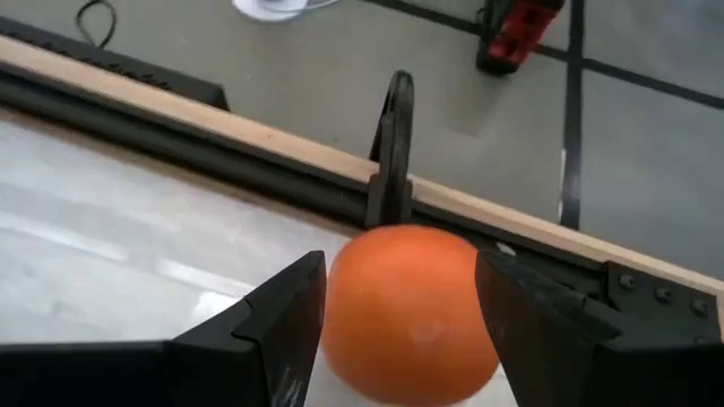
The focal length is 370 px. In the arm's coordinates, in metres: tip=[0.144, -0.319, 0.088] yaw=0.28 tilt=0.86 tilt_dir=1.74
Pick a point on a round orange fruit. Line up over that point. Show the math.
Round orange fruit: pixel (408, 305)
Spot straight below the gripper: (385, 292)
Gap right in the picture ≈ 0.008 m
Gap up in the picture ≈ -0.004 m
Picture right, in the arm's axes = (cos(yaw), sin(yaw)) = (cos(0.28), sin(0.28)) = (0.961, 0.276)
Picture up, in the arm's axes = (-sin(yaw), cos(yaw)) = (-0.276, 0.961)
Move = gap right * picture right + gap up * picture up = 0.008 * (0.961, 0.276) + (-0.004) * (-0.276, 0.961) = (0.009, -0.002) m
New position = tip + move = (0.144, -0.319) + (0.009, -0.002) = (0.153, -0.321) m
Distance to move = sqrt(0.009^2 + (-0.002)^2) = 0.009 m
Lined up before moving (within 0.02 m)? 0.009 < 0.02, so yes
